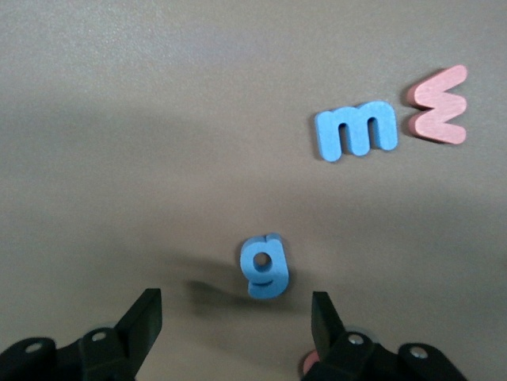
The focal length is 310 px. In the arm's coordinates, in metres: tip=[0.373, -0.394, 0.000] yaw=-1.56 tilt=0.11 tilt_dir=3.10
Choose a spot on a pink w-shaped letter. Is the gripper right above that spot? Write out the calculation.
Pink w-shaped letter: pixel (428, 94)
Spot straight below the gripper: (237, 302)
Error right in the image ≈ 0.092 m
Error up in the image ≈ 0.109 m
Image right, in the arm's axes = (cos(yaw), sin(yaw)) = (cos(-1.56), sin(-1.56)) = (0.011, -1.000)
Image up, in the arm's axes = (-sin(yaw), cos(yaw)) = (1.000, 0.011)
Move = error right × image right + error up × image up = 0.092 × (0.011, -1.000) + 0.109 × (1.000, 0.011) = (0.110, -0.091) m
Target = tip + move = (0.373, -0.394) + (0.110, -0.091) = (0.483, -0.485) m
Length of the move = √(0.110² + (-0.091)²) = 0.143 m
Lined up (within 0.02 m)? 0.143 ≥ 0.02, so no
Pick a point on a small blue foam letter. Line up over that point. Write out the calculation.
Small blue foam letter: pixel (268, 279)
Spot straight below the gripper: (237, 302)
Error right in the image ≈ 0.017 m
Error up in the image ≈ 0.018 m
Image right, in the arm's axes = (cos(yaw), sin(yaw)) = (cos(-1.56), sin(-1.56)) = (0.011, -1.000)
Image up, in the arm's axes = (-sin(yaw), cos(yaw)) = (1.000, 0.011)
Move = error right × image right + error up × image up = 0.017 × (0.011, -1.000) + 0.018 × (1.000, 0.011) = (0.018, -0.017) m
Target = tip + move = (0.373, -0.394) + (0.018, -0.017) = (0.391, -0.411) m
Length of the move = √(0.018² + (-0.017)²) = 0.025 m
Lined up to begin with (within 0.02 m)? 0.025 ≥ 0.02, so no
